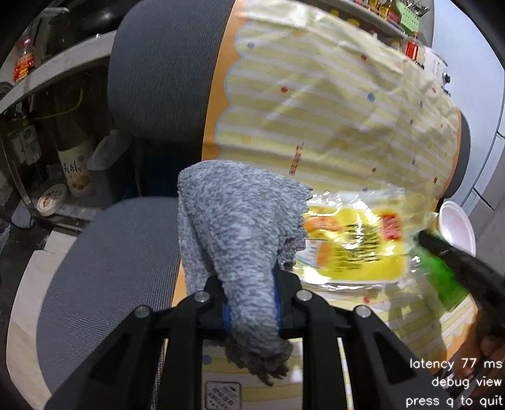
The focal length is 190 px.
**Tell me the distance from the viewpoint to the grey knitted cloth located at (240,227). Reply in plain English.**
It's roughly 9.7 cm from the lens.

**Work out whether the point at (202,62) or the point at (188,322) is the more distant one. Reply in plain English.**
The point at (202,62).

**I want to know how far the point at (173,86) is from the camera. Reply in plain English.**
The depth is 20.6 cm.

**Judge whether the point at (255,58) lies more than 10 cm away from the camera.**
Yes

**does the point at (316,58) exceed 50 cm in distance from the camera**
No

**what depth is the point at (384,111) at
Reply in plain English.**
Looks like 23.0 cm.

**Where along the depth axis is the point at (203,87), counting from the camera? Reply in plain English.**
Roughly 21.5 cm from the viewpoint.

